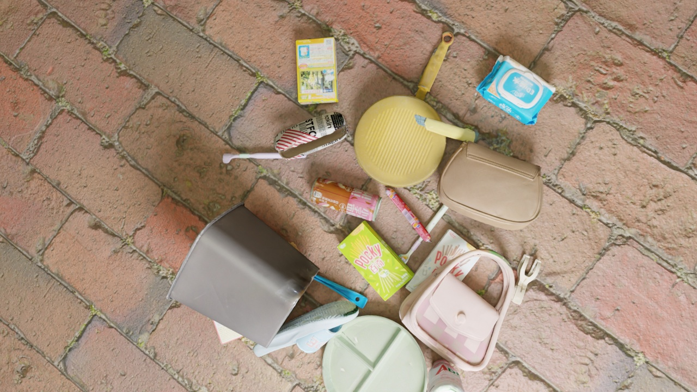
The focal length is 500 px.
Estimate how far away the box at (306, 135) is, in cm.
109.3
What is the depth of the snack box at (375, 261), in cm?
106.1
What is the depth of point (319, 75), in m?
1.085
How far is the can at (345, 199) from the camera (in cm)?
106.9
